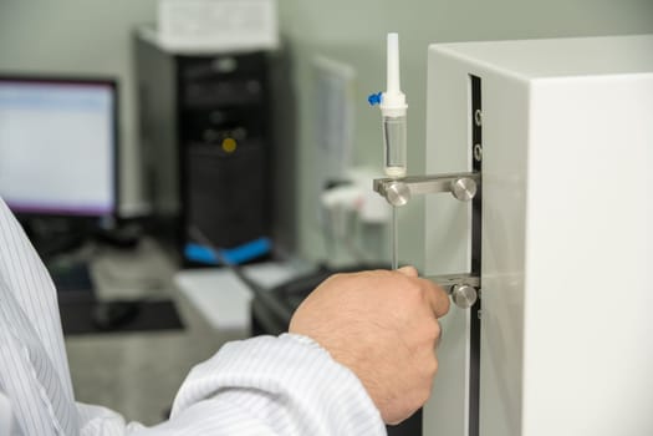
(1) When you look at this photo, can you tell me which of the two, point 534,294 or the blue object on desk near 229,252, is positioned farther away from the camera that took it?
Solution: The blue object on desk near 229,252.
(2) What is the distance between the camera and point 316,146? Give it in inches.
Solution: Approximately 112.8 inches.
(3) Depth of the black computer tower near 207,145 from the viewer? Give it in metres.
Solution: Approximately 2.904 metres.
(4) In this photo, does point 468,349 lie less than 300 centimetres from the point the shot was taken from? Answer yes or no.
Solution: Yes.
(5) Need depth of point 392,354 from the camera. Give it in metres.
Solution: Approximately 1.490 metres.
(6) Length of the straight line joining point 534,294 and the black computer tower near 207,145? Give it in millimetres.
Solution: Approximately 1555 millimetres.
